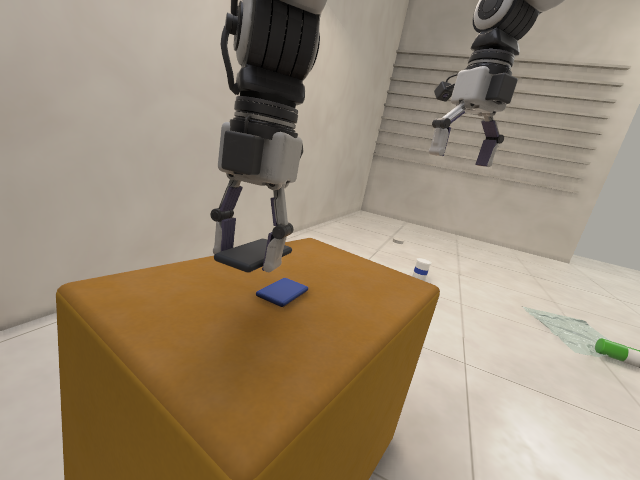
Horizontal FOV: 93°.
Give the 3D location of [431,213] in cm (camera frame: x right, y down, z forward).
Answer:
(141.0, -33.5, 387.4)

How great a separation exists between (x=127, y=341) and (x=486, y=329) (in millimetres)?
1533

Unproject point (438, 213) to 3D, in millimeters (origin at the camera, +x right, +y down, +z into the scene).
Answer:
(1486, -332, 3842)

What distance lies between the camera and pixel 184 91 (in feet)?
3.853

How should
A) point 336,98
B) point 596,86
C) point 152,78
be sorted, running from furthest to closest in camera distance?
point 596,86 → point 336,98 → point 152,78

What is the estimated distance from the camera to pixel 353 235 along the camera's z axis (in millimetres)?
2732

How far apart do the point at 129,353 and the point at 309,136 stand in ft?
6.929

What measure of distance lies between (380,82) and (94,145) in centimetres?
319.5

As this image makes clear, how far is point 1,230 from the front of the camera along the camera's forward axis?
794 mm

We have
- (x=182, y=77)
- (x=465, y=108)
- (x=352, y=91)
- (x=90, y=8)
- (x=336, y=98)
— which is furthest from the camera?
(x=352, y=91)

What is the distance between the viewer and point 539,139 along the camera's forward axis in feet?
10.706

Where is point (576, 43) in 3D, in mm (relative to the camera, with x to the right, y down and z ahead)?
(2560, -1961, 3058)

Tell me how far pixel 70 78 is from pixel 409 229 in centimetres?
321.5

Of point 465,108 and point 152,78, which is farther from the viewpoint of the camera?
point 152,78

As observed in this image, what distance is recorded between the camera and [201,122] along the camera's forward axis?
1.290m

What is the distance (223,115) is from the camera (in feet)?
4.573

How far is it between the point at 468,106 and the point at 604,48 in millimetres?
3943

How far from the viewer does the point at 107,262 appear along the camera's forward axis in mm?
1083

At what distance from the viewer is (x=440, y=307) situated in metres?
1.587

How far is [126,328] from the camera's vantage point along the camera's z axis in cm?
32.9

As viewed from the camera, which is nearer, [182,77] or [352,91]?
[182,77]

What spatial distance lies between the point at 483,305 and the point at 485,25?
1.601 m

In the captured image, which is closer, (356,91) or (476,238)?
(356,91)
